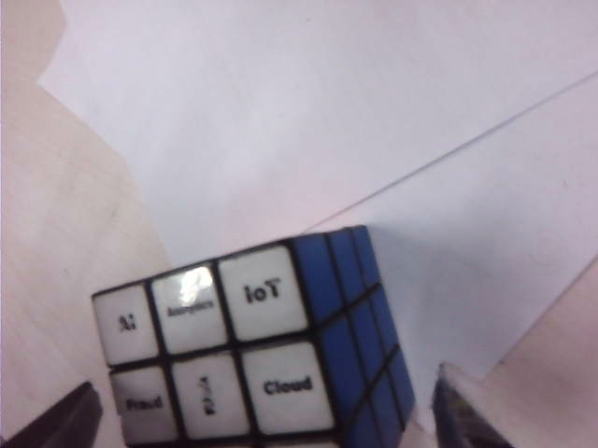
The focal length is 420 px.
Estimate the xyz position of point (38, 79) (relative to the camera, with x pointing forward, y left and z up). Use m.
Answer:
(0.198, 0.123, 0.066)

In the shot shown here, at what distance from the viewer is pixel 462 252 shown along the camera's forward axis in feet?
0.410

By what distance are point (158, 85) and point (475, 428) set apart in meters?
0.157

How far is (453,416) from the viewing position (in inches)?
3.39

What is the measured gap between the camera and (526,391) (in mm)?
120

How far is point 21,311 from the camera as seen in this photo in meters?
0.208

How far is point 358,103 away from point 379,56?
0.015 meters

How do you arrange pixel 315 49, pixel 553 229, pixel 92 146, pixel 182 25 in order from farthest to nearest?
pixel 92 146
pixel 182 25
pixel 315 49
pixel 553 229

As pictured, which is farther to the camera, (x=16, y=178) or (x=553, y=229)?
(x=16, y=178)

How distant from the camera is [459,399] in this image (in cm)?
8.9

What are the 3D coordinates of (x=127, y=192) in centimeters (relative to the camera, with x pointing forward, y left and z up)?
(17.8, 7.4, 1.2)

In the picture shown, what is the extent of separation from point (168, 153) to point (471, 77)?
112mm

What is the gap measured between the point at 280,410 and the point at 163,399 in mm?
29

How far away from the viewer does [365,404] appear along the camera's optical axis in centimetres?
9.4

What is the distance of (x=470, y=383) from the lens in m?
0.126

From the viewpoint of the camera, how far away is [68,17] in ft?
0.618

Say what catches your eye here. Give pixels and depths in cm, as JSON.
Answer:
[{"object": "cube", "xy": [253, 358], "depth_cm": 8.6}]
